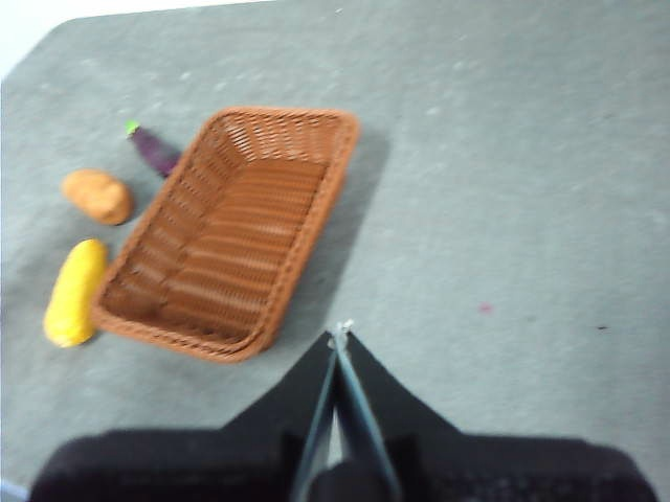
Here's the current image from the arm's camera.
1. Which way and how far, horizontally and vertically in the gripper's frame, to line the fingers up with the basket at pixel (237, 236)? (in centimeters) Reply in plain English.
The in-plane displacement from the gripper axis to the basket at pixel (237, 236) amounts to 11.6 centimetres to the left and 10.3 centimetres down.
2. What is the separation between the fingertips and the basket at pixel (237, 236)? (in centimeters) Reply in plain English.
The basket is located 40.6 centimetres from the end effector's fingertips.
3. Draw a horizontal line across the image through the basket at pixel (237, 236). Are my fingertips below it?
Yes.
